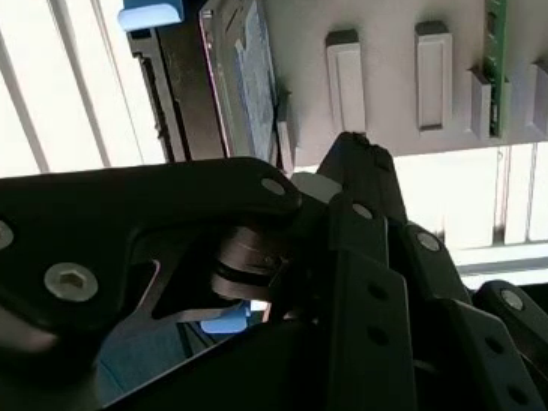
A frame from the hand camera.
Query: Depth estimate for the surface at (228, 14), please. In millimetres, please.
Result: Its depth is about 200 mm.
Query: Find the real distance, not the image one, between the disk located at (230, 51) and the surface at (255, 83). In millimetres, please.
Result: I get 49 mm.
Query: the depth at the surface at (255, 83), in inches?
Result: That's 9.6 in.
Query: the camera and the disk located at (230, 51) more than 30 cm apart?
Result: No.
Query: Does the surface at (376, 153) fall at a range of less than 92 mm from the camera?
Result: No.
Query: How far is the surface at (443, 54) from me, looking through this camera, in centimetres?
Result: The surface at (443, 54) sits about 30.4 cm away.
